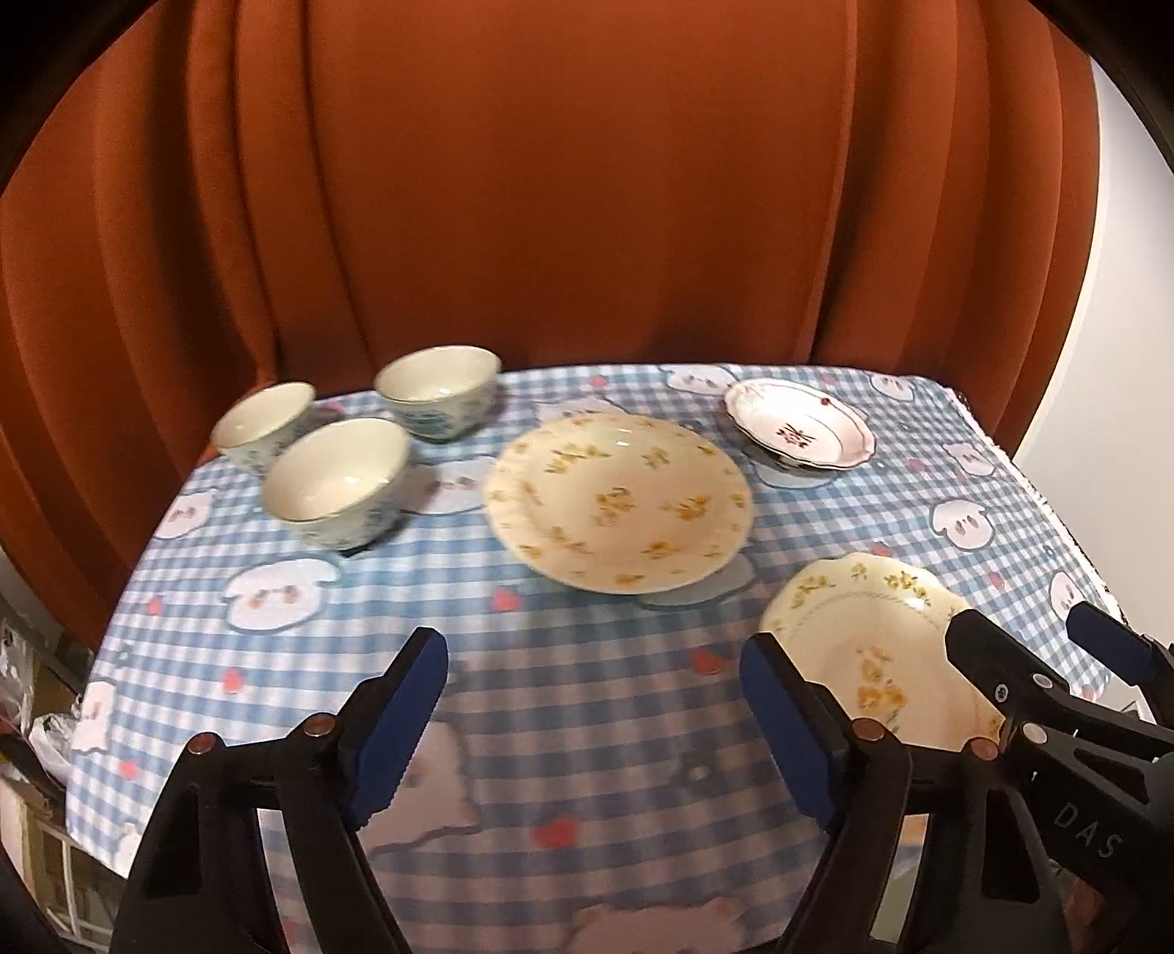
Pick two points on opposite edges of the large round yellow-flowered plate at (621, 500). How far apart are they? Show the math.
Real size ≈ 20.5 cm
Edges: (484, 484), (752, 522)
Size in the image = √((752 − 484)² + (522 − 484)²) = 271 px
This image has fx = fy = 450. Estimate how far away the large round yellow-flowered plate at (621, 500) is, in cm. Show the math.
Distance = focal length × real size / size in the image = 450 × 20.5 / 271 = 34.0 cm
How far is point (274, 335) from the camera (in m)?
0.41
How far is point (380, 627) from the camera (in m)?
0.28
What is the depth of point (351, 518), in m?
0.27
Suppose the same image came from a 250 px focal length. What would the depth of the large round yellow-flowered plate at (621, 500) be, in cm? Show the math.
Distance = focal length × real size / size in the image = 250 × 20.5 / 271 = 18.9 cm
